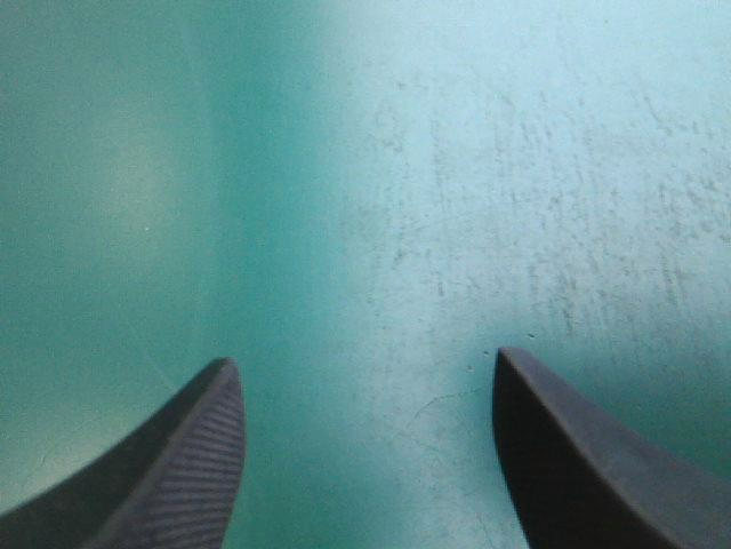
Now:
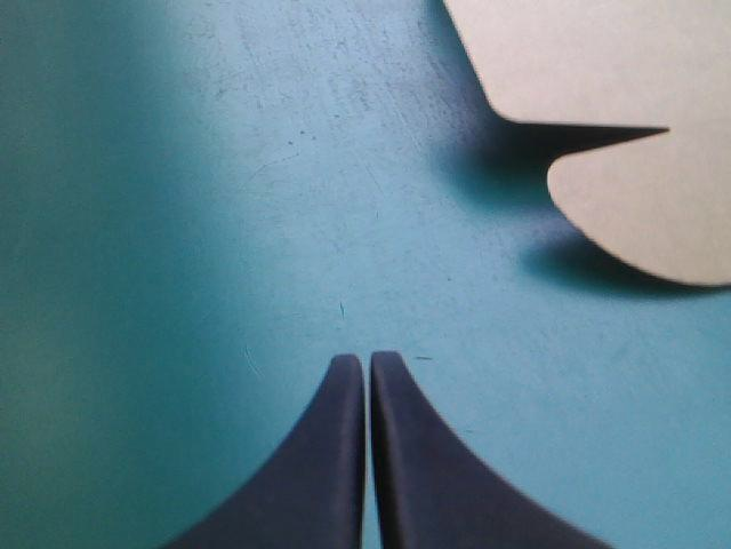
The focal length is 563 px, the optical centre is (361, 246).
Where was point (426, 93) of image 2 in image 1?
[648, 324]
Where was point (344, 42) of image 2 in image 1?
[559, 200]
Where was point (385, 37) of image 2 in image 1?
[613, 202]
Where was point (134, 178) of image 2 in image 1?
[289, 380]
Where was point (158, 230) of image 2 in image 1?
[307, 471]
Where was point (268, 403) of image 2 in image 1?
out of view
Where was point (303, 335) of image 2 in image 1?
out of view
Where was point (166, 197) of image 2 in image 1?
[320, 420]
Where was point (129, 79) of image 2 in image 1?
[298, 206]
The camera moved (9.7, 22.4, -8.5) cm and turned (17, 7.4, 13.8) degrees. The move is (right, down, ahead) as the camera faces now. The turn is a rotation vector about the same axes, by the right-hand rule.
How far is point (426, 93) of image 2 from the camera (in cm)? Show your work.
Match in image 1: (648, 324)
Lens distortion: small
Without the rotation = (648, 324) rotated by (-17, -7.4, -13.8) degrees = (608, 429)
Shift in y = 429 - 93 = 336 px
Pixels from centre = 429 - 246 = 183 px
Depth = (focal length * move down - pixels from centre * move ahead) / shift = (563 * 22.4 - 183 * (-8.5)) / 336 = (12611.2 - (-1555.5)) / 336 = 14166.7 / 336 = 42.2 cm
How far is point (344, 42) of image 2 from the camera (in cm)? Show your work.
Match in image 1: (559, 200)
Lens distortion: small
Without the rotation = (559, 200) rotated by (-17, -7.4, -13.8) degrees = (486, 330)
Shift in y = 330 - 42 = 288 px
Pixels from centre = 330 - 246 = 84 px
Depth = (focal length * move down - pixels from centre * move ahead) / shift = (563 * 22.4 - 84 * (-8.5)) / 288 = (12611.2 - (-714)) / 288 = 13325.2 / 288 = 46.3 cm
